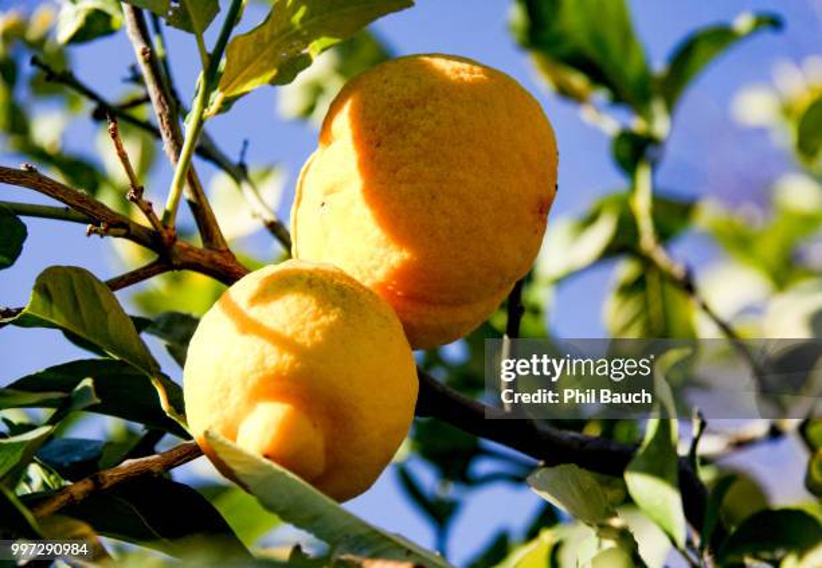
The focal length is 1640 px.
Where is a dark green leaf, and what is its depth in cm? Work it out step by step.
Position in the image: (660, 462)
Endpoints: (662, 356), (677, 547)
Span in pixels = √((677 − 662)² + (547 − 356)²) = 192 px
Actual span ≈ 5.9 cm
Distance = focal length × actual span / span in pixels = 1640 × 5.9 / 192 = 50.4 cm
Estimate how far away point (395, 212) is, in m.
0.481
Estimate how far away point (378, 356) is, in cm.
44.3
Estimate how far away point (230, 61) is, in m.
0.483
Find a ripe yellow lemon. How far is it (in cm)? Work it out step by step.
Position in the image: (429, 190)
Endpoints: (413, 345), (447, 55)
Span in pixels = √((447 − 413)² + (345 − 55)²) = 292 px
Actual span ≈ 8.7 cm
Distance = focal length × actual span / span in pixels = 1640 × 8.7 / 292 = 48.9 cm
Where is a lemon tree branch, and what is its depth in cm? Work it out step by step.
Position in the image: (202, 147)
Endpoints: (32, 58), (290, 238)
Span in pixels = √((290 − 32)² + (238 − 58)²) = 315 px
Actual span ≈ 12.1 cm
Distance = focal length × actual span / span in pixels = 1640 × 12.1 / 315 = 63.0 cm
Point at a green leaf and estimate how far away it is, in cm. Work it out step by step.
Position in the image: (157, 517)
Endpoints: (63, 508), (245, 547)
Span in pixels = √((245 − 63)² + (547 − 508)²) = 186 px
Actual span ≈ 5.3 cm
Distance = focal length × actual span / span in pixels = 1640 × 5.3 / 186 = 46.7 cm
